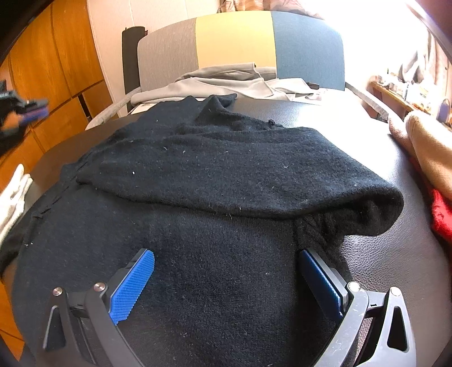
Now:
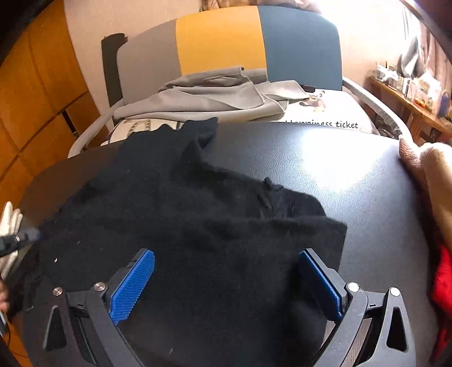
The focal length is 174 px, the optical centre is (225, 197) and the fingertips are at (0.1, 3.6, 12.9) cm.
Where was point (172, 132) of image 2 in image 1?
[196, 102]
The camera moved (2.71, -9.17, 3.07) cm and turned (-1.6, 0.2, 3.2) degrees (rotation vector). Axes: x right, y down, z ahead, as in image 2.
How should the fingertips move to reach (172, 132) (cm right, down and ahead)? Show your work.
Match in image 1: (196, 102)
Lens distortion: too large to triangulate
Depth: about 27.9 cm
Right of the camera: about -9.3 cm
Down from the camera: about -11.5 cm
From the fingertips = (right, down, depth) - fingertips = (-9.3, -11.5, 27.9) - (0.1, 3.6, 12.9) = (-9.4, -15.1, 15.0) cm
If I closed now, would that point be between the fingertips? no
